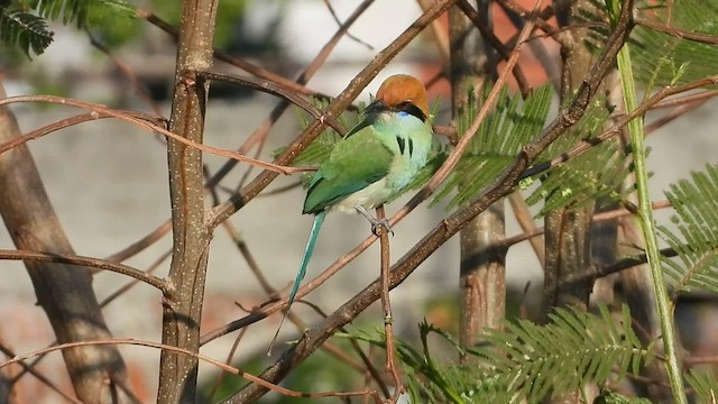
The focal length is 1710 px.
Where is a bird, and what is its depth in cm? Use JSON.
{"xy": [370, 162], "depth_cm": 193.2}
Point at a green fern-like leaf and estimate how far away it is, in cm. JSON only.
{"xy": [495, 140], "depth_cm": 162.2}
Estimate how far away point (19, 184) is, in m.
1.802
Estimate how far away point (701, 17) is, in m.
1.641
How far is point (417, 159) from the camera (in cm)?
180.8
